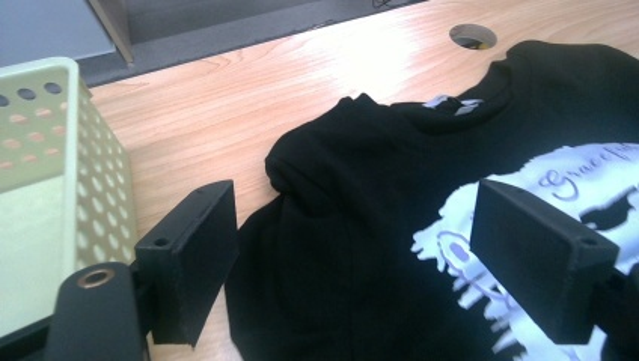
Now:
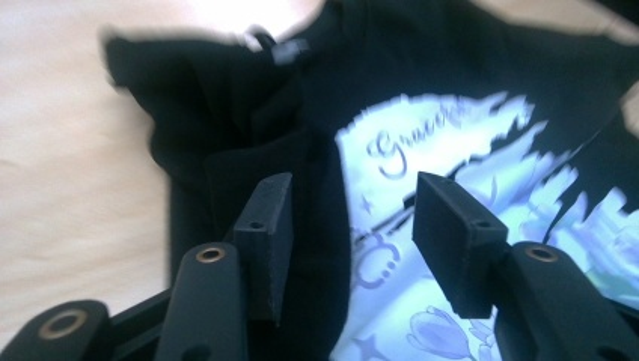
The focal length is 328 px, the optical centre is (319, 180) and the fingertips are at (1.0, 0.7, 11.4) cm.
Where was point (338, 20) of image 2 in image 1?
[507, 83]
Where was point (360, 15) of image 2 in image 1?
[526, 78]
